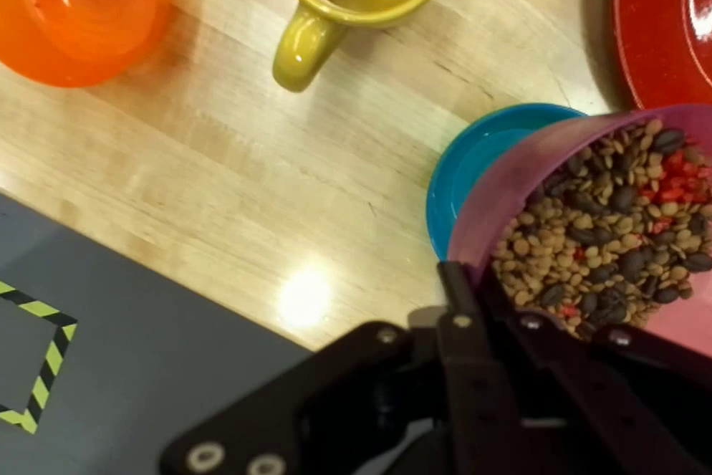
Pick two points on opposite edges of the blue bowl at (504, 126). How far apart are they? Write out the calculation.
Physical size ≈ 9.6 cm
Opposite edges: (427, 222), (543, 103)
Apparent size = √((543 - 427)² + (222 - 103)²) = 166 px
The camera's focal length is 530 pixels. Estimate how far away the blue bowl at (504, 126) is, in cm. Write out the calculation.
Depth = focal length · physical size / apparent size = 530 · 9.6 / 166 = 30.7 cm
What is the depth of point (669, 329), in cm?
21.1
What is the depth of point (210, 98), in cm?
34.9
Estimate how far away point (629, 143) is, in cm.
19.0
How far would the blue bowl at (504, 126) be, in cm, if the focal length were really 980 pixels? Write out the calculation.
Depth = focal length · physical size / apparent size = 980 · 9.6 / 166 = 56.7 cm
